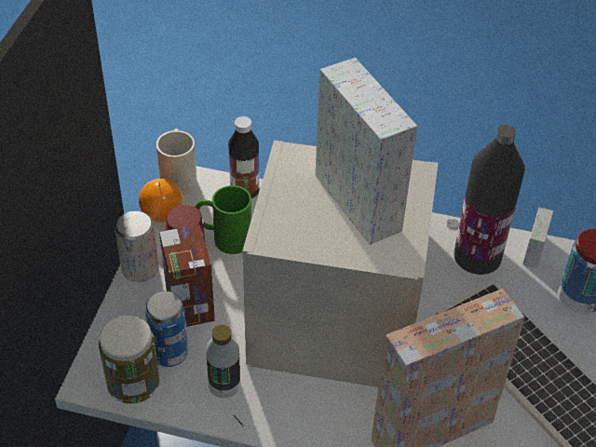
the can seen at 137,246 distance from lens	1.76 m
the mug seen at 229,223 distance from lens	1.83 m
the box seen at 446,373 distance from lens	1.46 m
the jar seen at 128,359 distance from lens	1.58 m
the spot at pixel 142,438 distance from lens	2.58 m
the spot at pixel 237,221 distance from lens	1.82 m
